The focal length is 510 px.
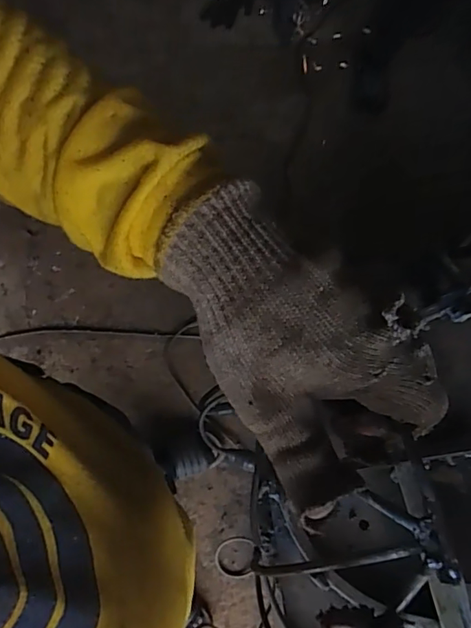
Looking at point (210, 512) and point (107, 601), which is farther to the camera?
point (210, 512)

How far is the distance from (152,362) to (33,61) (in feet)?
3.678

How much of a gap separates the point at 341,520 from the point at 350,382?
8.33 inches

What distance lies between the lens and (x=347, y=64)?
159.6 centimetres

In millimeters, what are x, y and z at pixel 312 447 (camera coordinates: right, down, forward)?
(33, 58, 214)

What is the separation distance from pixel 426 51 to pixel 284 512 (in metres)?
1.555

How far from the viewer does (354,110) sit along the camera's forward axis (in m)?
1.587

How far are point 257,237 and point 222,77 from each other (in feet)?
5.784

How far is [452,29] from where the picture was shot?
1490mm

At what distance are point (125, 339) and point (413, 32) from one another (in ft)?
4.037

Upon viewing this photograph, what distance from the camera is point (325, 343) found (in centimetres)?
21.0

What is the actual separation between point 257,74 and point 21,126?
167.7 cm

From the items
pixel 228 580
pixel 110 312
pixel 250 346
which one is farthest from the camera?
pixel 110 312

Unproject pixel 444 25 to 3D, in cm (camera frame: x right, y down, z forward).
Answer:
(60.7, -83.2, 150.0)

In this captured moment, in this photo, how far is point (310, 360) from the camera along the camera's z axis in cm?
21.1

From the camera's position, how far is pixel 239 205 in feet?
0.722

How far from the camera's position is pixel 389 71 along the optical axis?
5.103 ft

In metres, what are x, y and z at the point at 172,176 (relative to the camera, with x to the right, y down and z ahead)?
(-0.026, -0.058, 0.219)

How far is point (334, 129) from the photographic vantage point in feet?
5.273

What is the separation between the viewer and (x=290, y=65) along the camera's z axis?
1.676 metres

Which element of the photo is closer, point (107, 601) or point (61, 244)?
point (107, 601)

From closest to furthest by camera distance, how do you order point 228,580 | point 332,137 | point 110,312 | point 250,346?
1. point 250,346
2. point 228,580
3. point 110,312
4. point 332,137
